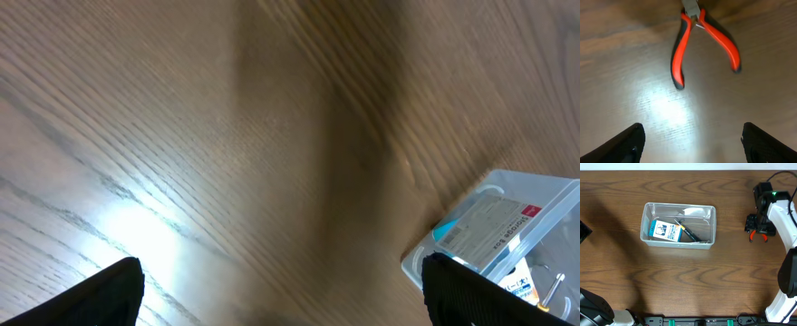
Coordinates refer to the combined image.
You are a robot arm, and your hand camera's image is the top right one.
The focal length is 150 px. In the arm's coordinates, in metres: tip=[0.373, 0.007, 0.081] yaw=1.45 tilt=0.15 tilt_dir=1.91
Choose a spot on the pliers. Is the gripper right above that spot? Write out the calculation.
Pliers: at (677, 54)
Spot straight below the gripper: (681, 86)
Error right in the image ≈ -0.004 m
Error up in the image ≈ 0.038 m
Image right, in the arm's axes = (cos(yaw), sin(yaw)) = (cos(1.45), sin(1.45)) = (0.121, 0.993)
Image up, in the arm's axes = (-sin(yaw), cos(yaw)) = (-0.993, 0.121)
Move = error right × image right + error up × image up = -0.004 × (0.121, 0.993) + 0.038 × (-0.993, 0.121) = (-0.038, 0.001) m
Goal = tip + move = (0.373, 0.007) + (-0.038, 0.001) = (0.335, 0.008) m
Length of the move = √((-0.038)² + 0.001²) = 0.038 m
Lined up (within 0.02 m)? 0.038 ≥ 0.02, so no
